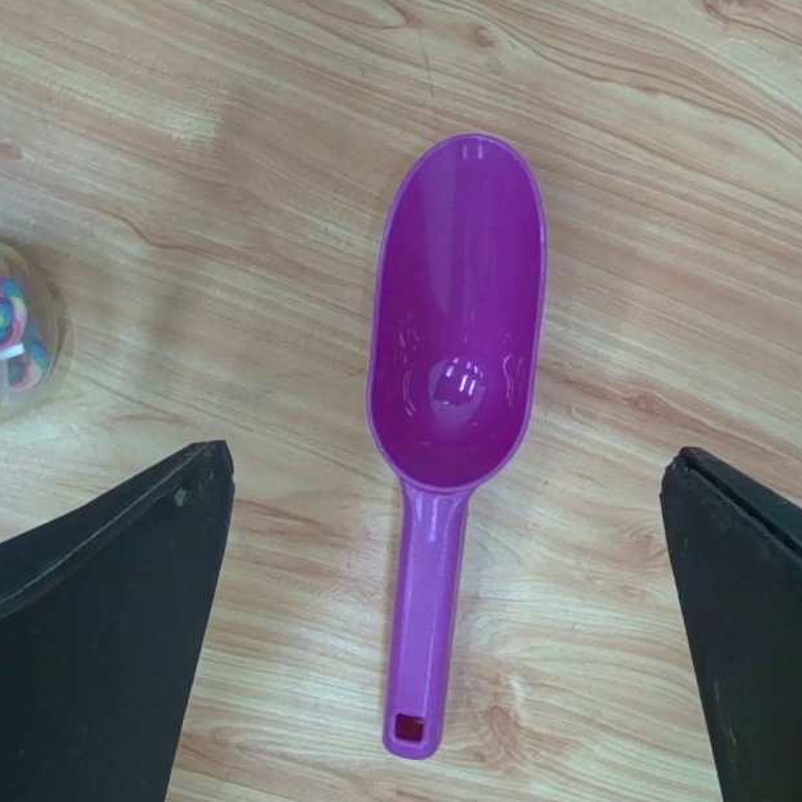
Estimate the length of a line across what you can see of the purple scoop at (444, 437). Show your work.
Physical size ≈ 23.5 cm
Edges: (413, 759), (475, 134)
Size in pixels = √((475 − 413)² + (759 − 134)²) = 628 px
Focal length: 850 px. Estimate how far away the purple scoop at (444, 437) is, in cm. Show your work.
Depth = focal length × physical size ÷ size in pixels = 850 × 23.5 ÷ 628 = 31.8 cm
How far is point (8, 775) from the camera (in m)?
0.077
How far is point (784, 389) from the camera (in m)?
0.359
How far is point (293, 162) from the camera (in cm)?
32.5
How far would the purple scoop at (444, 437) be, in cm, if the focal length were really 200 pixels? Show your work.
Depth = focal length × physical size ÷ size in pixels = 200 × 23.5 ÷ 628 = 7.5 cm
